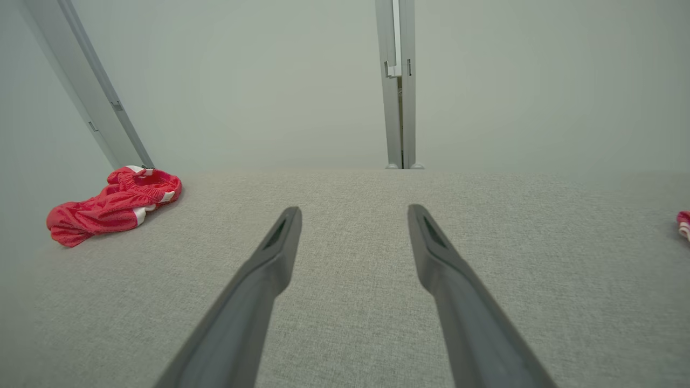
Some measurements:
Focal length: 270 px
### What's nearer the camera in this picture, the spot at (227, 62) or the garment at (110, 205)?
The garment at (110, 205)

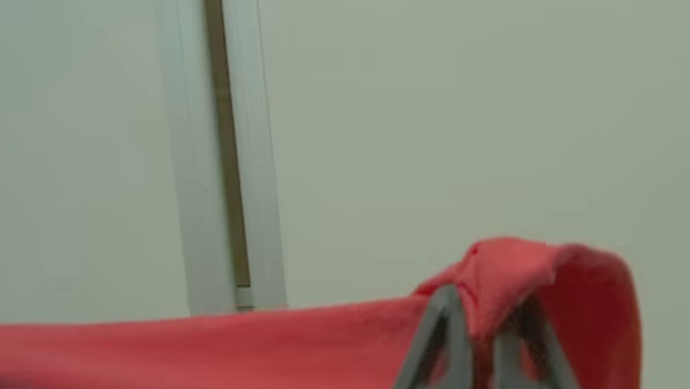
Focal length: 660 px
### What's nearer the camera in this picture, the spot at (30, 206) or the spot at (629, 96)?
The spot at (629, 96)

